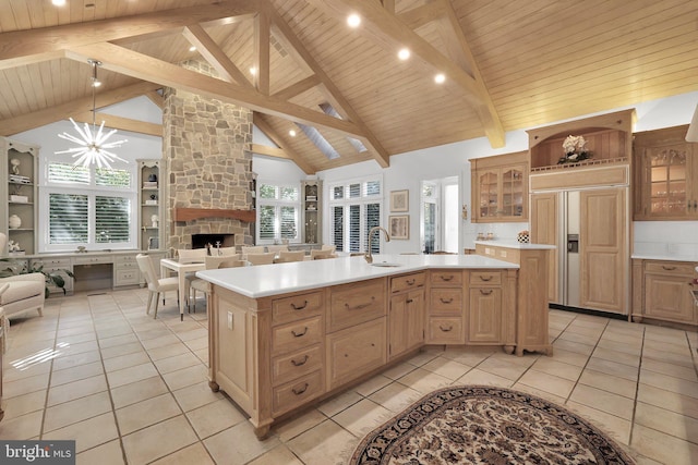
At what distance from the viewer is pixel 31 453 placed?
1.64 meters

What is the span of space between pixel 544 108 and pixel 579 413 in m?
4.80

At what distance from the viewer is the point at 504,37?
4.27 metres

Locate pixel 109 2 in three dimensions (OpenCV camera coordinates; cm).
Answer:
(-261, -251, 326)

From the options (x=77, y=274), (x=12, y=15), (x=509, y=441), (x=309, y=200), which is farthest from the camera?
(x=309, y=200)

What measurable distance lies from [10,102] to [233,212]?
396 cm

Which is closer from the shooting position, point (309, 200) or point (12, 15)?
point (12, 15)

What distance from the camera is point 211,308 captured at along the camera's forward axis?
2244mm

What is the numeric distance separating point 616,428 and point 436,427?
114 cm

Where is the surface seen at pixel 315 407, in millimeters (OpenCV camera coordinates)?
(-236, 1245, 2119)

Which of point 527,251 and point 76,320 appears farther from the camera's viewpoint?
point 76,320

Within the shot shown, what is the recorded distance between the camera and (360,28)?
3.44m

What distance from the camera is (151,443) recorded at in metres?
1.75

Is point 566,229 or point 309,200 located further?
point 309,200

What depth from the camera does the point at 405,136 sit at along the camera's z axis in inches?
273

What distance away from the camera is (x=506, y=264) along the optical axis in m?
2.98

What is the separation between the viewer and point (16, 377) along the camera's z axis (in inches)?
98.9

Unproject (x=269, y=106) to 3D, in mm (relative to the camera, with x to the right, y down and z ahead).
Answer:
(-1310, -2095, 4949)

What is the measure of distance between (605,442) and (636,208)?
12.9ft

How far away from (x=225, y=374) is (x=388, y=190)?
6.31 metres

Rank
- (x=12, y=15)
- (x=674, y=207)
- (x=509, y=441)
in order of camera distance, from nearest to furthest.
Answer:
(x=509, y=441)
(x=12, y=15)
(x=674, y=207)

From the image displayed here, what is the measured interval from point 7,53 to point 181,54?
12.0 ft

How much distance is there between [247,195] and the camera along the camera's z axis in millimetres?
7664
